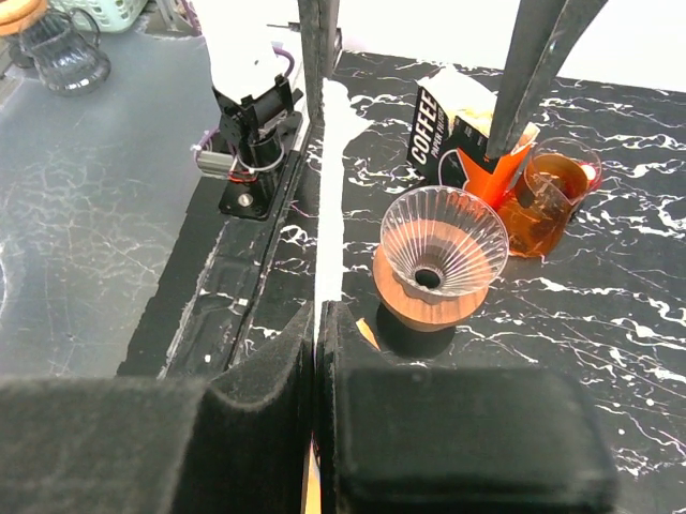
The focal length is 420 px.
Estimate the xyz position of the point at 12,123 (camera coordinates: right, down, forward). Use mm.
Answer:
(-524, -217, 659)

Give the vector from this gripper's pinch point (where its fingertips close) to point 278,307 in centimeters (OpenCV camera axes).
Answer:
(-7.0, 3.9, 35.3)

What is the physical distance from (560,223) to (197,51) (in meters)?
0.649

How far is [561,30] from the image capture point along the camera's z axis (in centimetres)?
11.8

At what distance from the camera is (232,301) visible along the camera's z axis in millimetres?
509

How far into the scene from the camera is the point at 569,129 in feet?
2.055

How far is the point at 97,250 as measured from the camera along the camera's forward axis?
21.47 inches

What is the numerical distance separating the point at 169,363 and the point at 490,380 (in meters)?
0.497

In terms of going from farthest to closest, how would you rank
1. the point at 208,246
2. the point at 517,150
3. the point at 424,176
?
1. the point at 424,176
2. the point at 208,246
3. the point at 517,150

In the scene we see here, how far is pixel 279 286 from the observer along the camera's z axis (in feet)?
1.690

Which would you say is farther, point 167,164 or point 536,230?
point 167,164

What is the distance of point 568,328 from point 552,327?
0.018m

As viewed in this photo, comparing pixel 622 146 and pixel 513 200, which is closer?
pixel 513 200

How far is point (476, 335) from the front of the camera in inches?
18.96

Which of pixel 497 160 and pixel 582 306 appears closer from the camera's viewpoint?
pixel 497 160

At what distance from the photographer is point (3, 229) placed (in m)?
0.566

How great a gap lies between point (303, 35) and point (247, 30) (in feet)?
1.076

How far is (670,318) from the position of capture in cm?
48.7

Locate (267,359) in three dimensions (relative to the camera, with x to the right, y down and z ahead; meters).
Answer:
(-0.016, 0.021, 0.089)

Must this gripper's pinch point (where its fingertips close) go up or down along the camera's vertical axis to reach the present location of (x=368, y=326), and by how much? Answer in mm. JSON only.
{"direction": "down", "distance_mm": 59}

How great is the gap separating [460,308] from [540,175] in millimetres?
189

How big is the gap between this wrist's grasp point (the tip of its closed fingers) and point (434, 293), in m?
0.198

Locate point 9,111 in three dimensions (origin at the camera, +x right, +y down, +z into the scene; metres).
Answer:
(-0.539, -0.240, 0.672)

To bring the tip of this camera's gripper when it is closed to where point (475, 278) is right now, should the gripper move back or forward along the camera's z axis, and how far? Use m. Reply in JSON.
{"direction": "forward", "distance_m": 0.195}

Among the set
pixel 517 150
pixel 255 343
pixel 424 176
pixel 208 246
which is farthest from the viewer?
pixel 424 176

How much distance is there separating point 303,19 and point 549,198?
38.8cm

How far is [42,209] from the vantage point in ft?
1.904
